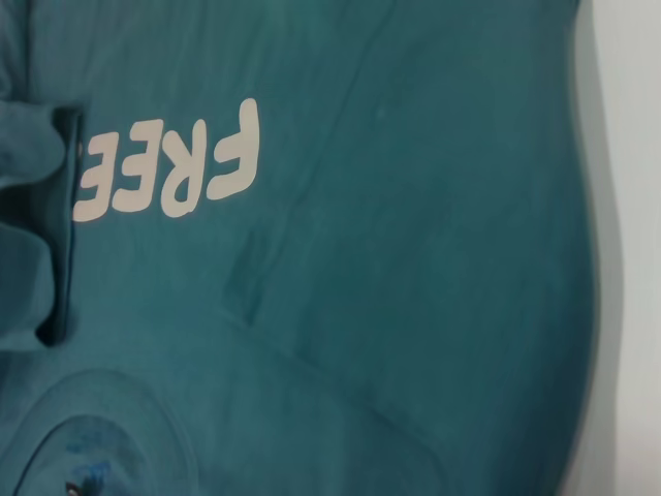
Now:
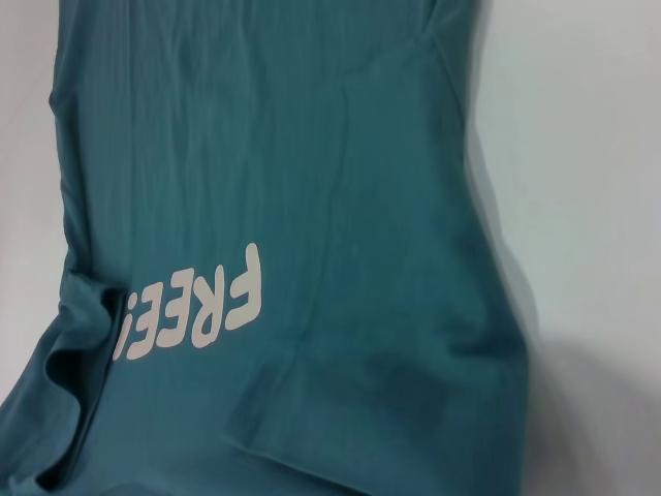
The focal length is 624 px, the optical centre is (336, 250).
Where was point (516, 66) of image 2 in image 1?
out of view
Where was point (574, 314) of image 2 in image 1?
out of view
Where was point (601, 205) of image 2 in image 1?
out of view
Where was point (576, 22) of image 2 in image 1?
out of view
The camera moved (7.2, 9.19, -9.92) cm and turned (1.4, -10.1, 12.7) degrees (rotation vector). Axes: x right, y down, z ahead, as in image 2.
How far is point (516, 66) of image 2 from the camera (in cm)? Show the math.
Same point in image 1: out of view, so can't triangulate
Depth ≈ 24.8 cm
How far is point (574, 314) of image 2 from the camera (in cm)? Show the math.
Same point in image 1: out of view, so can't triangulate
Depth ≈ 22.2 cm
